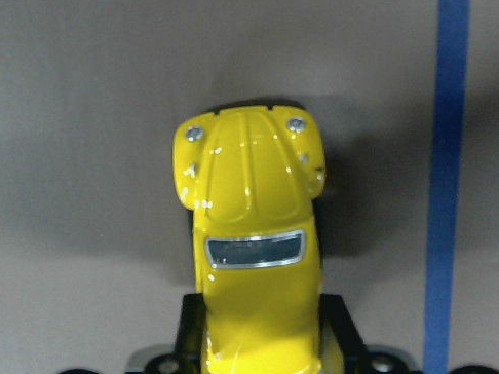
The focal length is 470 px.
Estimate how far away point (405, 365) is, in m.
0.113
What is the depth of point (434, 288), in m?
0.181
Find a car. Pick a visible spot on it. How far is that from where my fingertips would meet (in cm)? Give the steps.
Where the fingertips would meet: pixel (267, 318), depth ≈ 16.0 cm
Car: pixel (251, 209), depth ≈ 14.6 cm
Forward = object depth - fingertip depth = 14.6 - 16.0 = -1.4 cm
Right of the fingertips ≈ -0.6 cm
Down from the fingertips ≈ -3.9 cm
Straight-line distance = sqrt(forward^2 + right^2 + down^2) = sqrt((-1.4)^2 + (-0.6)^2 + (-3.9)^2) = 4.2 cm
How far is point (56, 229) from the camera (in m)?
0.175
